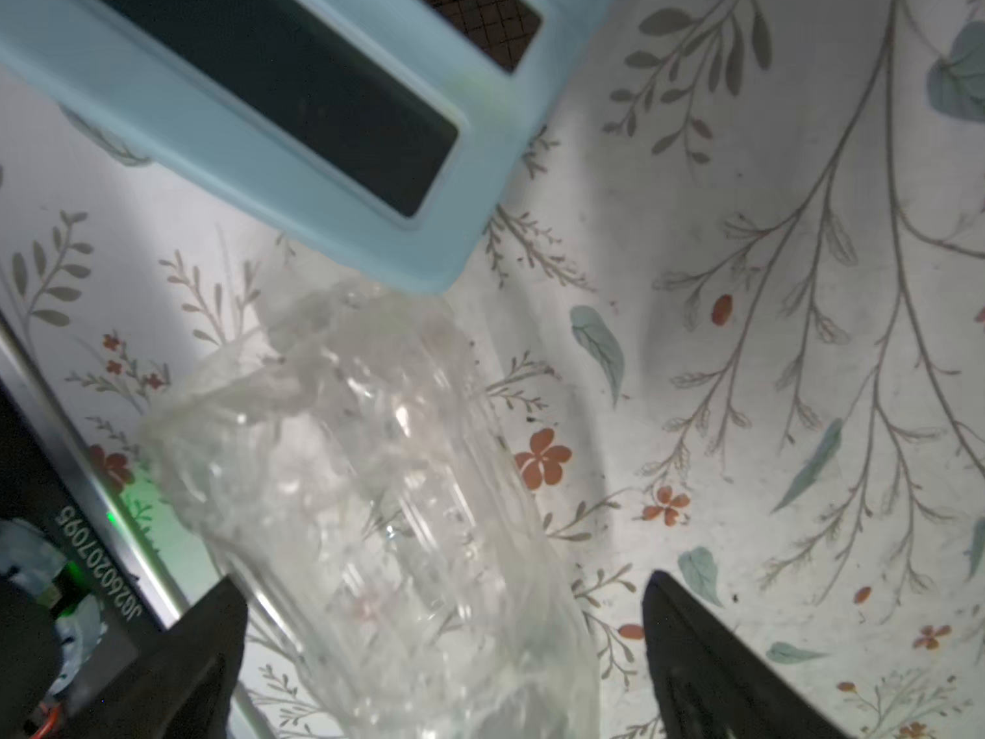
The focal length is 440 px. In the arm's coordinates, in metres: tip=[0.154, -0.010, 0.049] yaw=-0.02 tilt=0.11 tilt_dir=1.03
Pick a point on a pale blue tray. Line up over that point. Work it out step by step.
Pale blue tray: at (224, 93)
Where the gripper would land: (431, 473)
Error right in the picture ≈ -0.031 m
Error up in the picture ≈ 0.091 m
Picture right, in the arm's axes = (cos(yaw), sin(yaw)) = (cos(-0.02), sin(-0.02)) = (1.000, -0.020)
Picture up, in the arm's axes = (-sin(yaw), cos(yaw)) = (0.020, 1.000)
Move = error right · picture right + error up · picture up = -0.031 · (1.000, -0.020) + 0.091 · (0.020, 1.000) = (-0.029, 0.092) m
New position = tip + move = (0.154, -0.010) + (-0.029, 0.092) = (0.125, 0.082) m
Length of the move = √((-0.029)² + 0.092²) = 0.096 m
Lined up before moving (within 0.02 m)? 0.096 ≥ 0.02, so no
